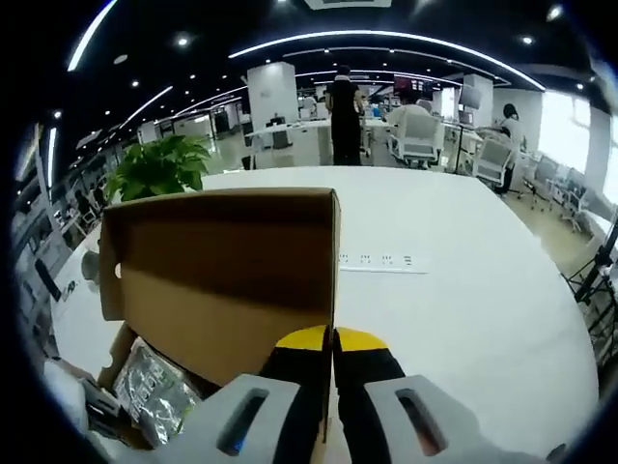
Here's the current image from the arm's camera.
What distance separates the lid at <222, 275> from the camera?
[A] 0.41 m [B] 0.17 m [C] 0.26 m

B

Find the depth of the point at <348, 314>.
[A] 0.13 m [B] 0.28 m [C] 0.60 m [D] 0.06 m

B

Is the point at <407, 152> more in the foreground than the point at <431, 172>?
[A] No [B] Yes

A

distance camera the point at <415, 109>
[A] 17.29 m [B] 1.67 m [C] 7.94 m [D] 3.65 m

B

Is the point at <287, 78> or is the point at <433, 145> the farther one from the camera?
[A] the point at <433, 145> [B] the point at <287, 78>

B

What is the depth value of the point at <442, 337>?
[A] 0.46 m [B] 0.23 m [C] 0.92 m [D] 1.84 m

B

